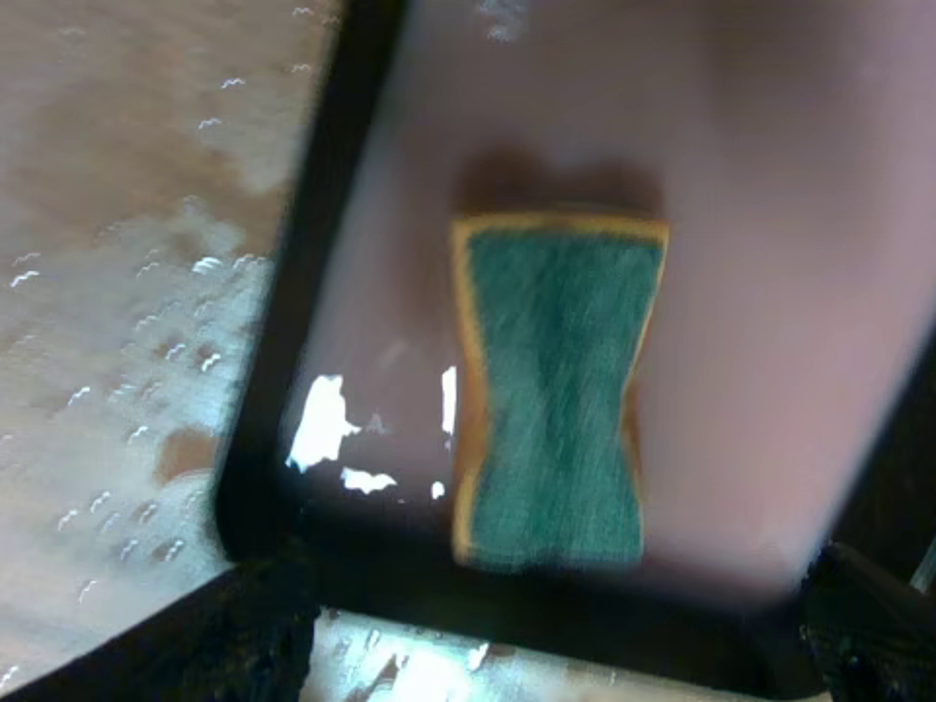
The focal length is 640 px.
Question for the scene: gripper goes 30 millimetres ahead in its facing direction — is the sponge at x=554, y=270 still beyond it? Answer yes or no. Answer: yes
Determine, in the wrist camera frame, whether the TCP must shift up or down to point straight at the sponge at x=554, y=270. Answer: up
